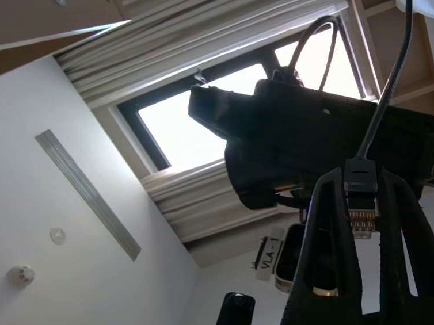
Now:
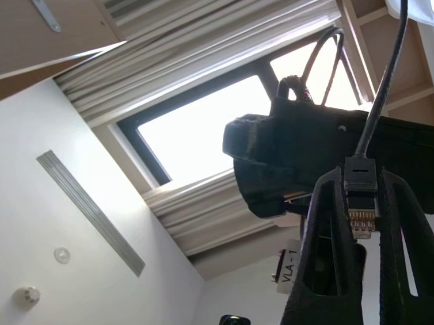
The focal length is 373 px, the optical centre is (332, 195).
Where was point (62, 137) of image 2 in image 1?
[61, 118]
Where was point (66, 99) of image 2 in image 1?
[67, 79]
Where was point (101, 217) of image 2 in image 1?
[98, 200]
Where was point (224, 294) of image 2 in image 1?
[219, 282]
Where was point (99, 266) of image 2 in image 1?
[95, 248]
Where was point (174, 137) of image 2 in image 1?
[175, 122]
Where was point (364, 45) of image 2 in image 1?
[370, 38]
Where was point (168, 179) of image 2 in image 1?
[167, 165]
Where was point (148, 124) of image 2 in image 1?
[149, 108]
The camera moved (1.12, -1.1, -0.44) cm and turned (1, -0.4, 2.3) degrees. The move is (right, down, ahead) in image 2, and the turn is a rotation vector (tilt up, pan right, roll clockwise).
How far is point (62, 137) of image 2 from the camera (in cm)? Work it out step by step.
Same point in image 1: (61, 118)
Lens distortion: small
Corrected for the turn = (61, 118) rotated by (-1, 0.4, -2.3) degrees = (63, 136)
Parallax in x = 63 - 62 = 1 px, too small to triangulate
Depth by eye ≈ 218.9 cm
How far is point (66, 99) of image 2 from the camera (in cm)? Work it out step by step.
Same point in image 1: (67, 79)
Lens distortion: small
Corrected for the turn = (67, 79) rotated by (-1, 0.4, -2.3) degrees = (68, 97)
Parallax in x = 68 - 66 = 2 px, too small to triangulate
Depth by eye ≈ 233.2 cm
